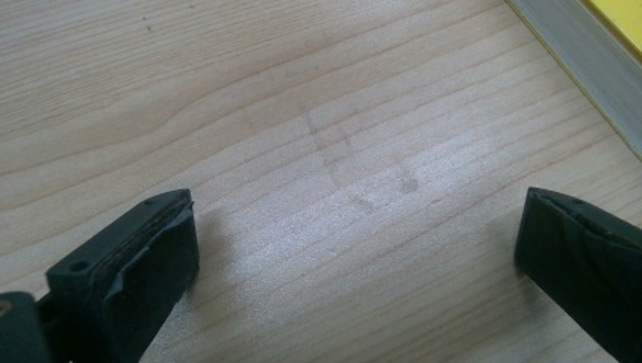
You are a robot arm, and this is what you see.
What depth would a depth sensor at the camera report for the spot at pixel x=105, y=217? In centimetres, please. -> About 10.4cm.
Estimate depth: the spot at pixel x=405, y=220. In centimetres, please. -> About 10.3cm.
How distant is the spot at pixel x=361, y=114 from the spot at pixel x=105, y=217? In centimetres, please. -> About 9.1cm.
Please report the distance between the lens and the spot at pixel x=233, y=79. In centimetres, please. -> About 12.0cm.
